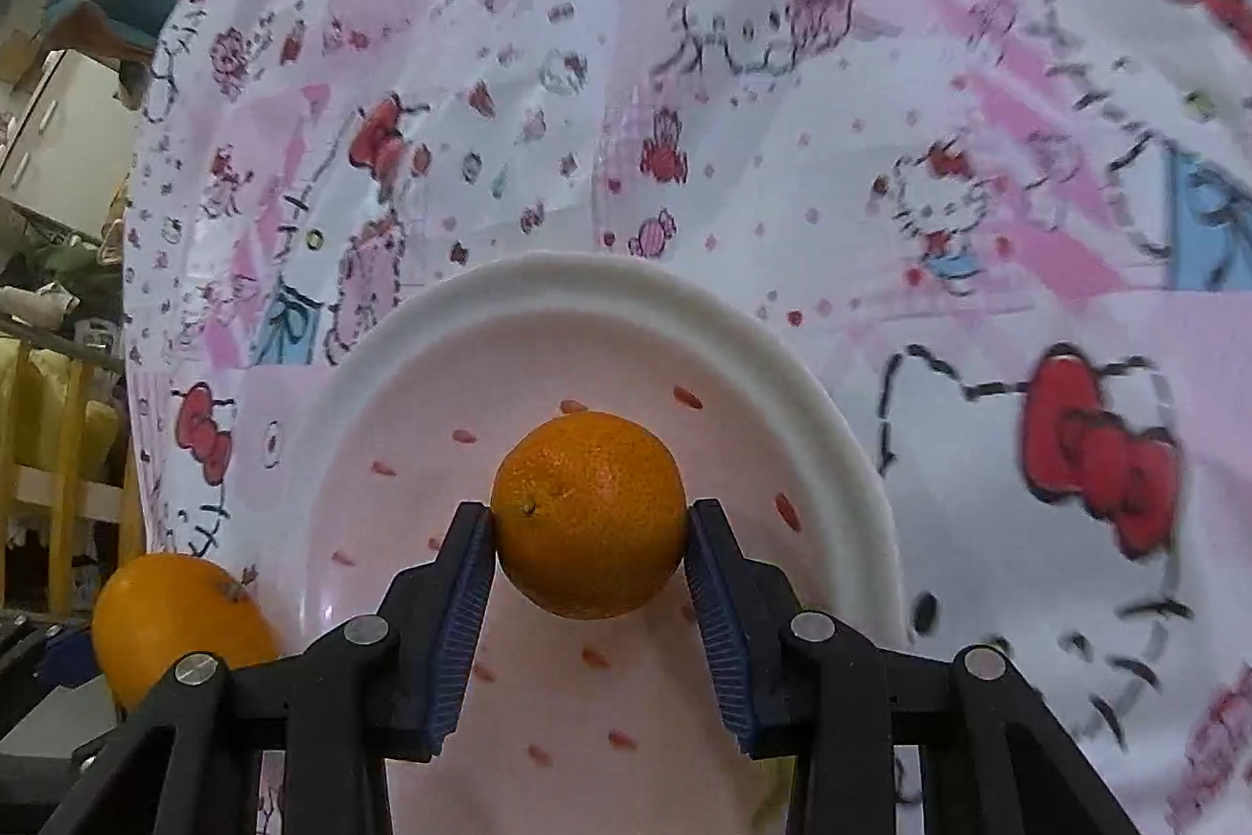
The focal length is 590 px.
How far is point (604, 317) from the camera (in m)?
0.152
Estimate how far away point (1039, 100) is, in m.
0.107
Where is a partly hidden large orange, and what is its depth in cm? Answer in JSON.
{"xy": [589, 502], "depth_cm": 11.0}
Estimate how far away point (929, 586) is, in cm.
10.4
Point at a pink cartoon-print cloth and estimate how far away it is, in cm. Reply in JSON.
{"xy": [977, 57], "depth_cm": 11.9}
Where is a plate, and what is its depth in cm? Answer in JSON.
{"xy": [589, 823], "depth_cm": 12.5}
